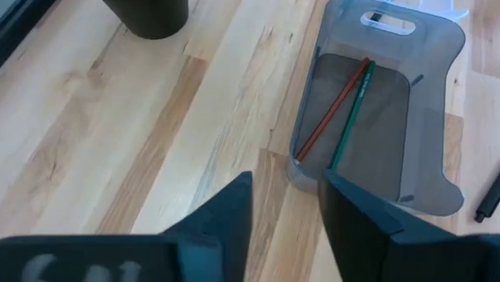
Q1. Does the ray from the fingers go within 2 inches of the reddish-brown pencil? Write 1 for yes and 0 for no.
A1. 0

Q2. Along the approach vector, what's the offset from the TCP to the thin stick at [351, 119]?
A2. 7.8 inches

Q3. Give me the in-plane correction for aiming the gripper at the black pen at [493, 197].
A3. right 9.4 inches, then down 4.1 inches

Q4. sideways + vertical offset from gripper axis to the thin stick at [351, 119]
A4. right 3.7 inches, then down 1.3 inches

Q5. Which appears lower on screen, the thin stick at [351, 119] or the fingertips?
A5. the fingertips

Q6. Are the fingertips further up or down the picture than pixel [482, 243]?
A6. up

